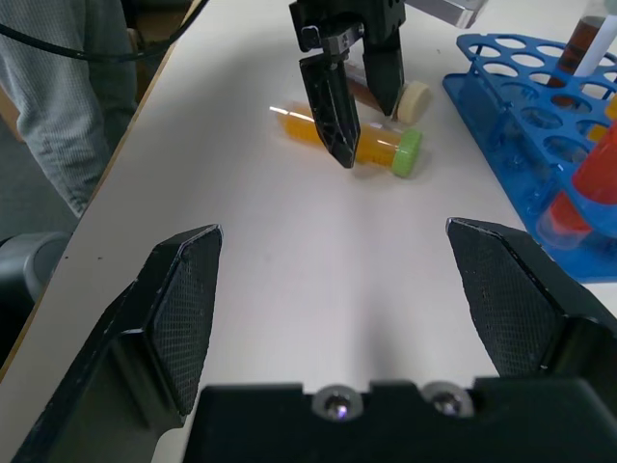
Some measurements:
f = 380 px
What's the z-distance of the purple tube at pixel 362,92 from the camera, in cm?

Approx. 32.3 centimeters

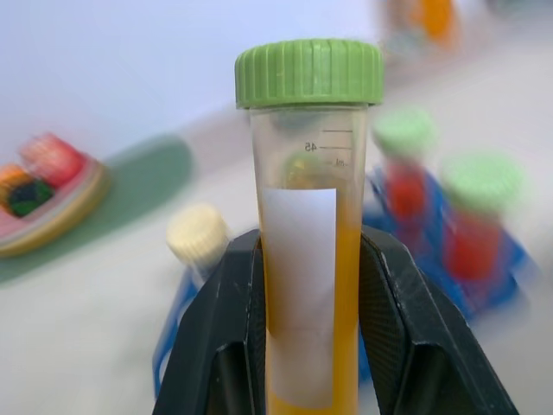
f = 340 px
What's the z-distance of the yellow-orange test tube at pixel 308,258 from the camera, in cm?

Approx. 7.7 centimeters

